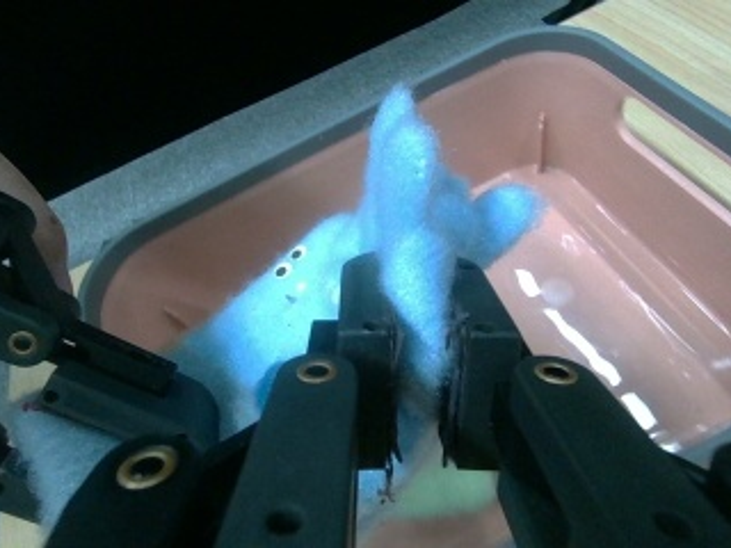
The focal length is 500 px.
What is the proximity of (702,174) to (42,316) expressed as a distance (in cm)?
27.6

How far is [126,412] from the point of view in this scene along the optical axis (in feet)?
0.328

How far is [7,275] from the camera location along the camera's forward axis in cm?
9.1

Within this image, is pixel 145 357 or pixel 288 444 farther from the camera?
pixel 145 357

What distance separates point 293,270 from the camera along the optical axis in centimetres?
13.8

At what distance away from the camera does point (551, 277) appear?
0.853 feet

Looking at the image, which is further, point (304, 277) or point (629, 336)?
point (629, 336)

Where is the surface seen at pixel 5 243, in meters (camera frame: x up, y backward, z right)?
(0.006, -0.088, -0.066)

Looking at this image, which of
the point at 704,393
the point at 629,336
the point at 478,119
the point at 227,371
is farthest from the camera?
the point at 478,119

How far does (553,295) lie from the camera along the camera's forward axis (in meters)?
0.255

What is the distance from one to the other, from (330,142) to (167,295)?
11.9 centimetres

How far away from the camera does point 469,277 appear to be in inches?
3.63

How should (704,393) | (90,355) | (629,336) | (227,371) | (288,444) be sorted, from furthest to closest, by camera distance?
(629,336) > (704,393) > (227,371) > (90,355) > (288,444)

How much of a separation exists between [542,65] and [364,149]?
0.319ft

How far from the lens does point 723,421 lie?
0.677 ft

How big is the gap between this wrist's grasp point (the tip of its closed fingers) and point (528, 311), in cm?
16.1

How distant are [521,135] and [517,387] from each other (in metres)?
0.243

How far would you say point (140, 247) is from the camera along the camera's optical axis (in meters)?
0.244

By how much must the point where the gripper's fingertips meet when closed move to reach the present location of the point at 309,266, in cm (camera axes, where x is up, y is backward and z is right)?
(1.1, -2.2, -2.2)

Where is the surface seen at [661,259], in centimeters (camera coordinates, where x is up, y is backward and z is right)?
(0.7, -24.7, 14.7)

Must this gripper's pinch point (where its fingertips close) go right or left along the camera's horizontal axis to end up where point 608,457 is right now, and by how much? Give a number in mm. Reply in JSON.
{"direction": "right", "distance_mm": 20}

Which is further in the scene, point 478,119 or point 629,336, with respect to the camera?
point 478,119

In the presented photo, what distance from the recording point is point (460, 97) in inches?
9.93

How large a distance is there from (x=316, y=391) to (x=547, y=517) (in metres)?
0.033

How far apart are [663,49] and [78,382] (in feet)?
1.246

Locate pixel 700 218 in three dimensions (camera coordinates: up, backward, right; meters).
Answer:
(0.024, -0.212, 0.142)

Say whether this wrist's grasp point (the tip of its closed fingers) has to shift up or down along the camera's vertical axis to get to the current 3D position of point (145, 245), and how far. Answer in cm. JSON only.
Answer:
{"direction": "up", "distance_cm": 2.3}
